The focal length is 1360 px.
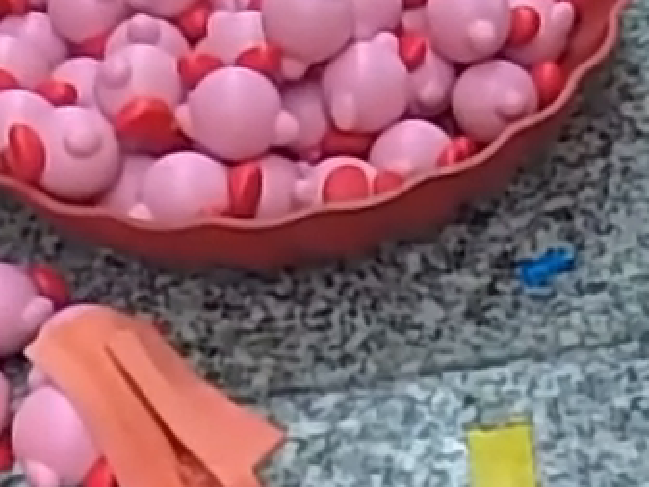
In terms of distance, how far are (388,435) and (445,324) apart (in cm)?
5.0

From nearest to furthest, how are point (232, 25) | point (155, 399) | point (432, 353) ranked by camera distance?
point (155, 399) → point (432, 353) → point (232, 25)

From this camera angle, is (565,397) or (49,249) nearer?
(565,397)

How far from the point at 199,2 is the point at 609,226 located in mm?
165

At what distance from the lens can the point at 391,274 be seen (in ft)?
1.444

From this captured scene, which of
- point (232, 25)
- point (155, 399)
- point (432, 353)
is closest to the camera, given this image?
point (155, 399)

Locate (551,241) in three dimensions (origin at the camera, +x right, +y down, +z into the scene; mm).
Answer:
(74, -1, 437)

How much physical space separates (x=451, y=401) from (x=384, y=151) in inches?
3.59

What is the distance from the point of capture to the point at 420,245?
0.443 meters

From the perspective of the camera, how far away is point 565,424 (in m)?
0.379

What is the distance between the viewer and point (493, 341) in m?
0.414

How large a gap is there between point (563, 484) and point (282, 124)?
146 millimetres

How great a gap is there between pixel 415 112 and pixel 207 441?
150 mm

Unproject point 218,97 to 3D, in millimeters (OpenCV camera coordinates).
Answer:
(-33, -46, 433)

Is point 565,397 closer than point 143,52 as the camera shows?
Yes

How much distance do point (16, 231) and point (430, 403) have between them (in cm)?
16.9

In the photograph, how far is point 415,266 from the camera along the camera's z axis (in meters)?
0.440

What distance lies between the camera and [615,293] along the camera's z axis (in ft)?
1.374

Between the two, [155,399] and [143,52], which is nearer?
[155,399]

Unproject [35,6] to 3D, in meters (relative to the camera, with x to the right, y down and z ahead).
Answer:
(-0.107, -0.088, 0.514)

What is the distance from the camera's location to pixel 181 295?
17.64 inches

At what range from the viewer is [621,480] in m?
0.363

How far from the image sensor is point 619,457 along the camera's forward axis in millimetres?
368
